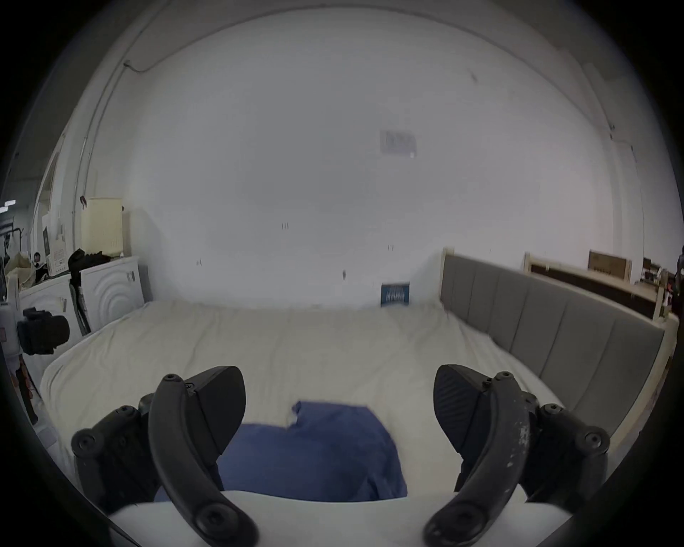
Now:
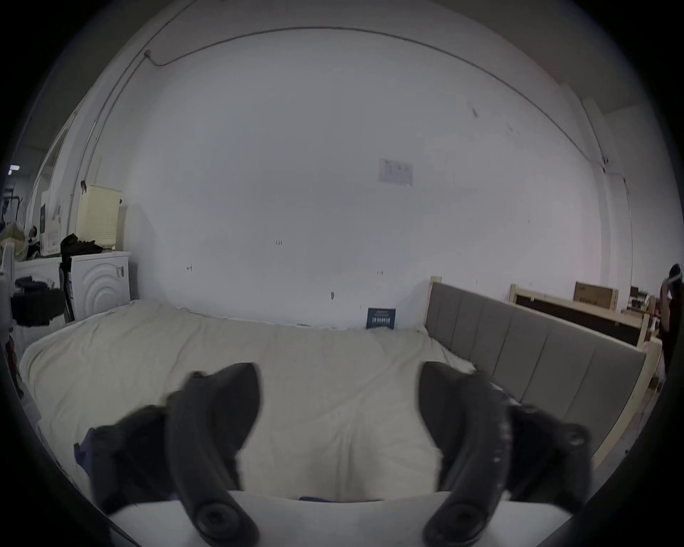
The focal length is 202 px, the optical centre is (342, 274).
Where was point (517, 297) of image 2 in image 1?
[532, 266]
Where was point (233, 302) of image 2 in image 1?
[245, 291]
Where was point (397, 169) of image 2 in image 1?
[398, 141]
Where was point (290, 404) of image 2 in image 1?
[307, 389]
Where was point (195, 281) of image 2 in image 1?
[205, 275]
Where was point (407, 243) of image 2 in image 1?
[416, 216]
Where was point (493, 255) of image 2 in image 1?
[505, 224]
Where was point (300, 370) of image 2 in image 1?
[315, 353]
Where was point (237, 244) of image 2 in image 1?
[243, 233]
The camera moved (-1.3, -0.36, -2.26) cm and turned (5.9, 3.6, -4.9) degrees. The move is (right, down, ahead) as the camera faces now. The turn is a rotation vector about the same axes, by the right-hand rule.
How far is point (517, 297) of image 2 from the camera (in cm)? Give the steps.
In image 1: (532, 266)
Lens distortion: too large to triangulate
Depth by eye ≈ 124.1 cm
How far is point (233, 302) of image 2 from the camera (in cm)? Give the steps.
In image 1: (245, 291)
Lens distortion: too large to triangulate
Depth by eye ≈ 115.6 cm
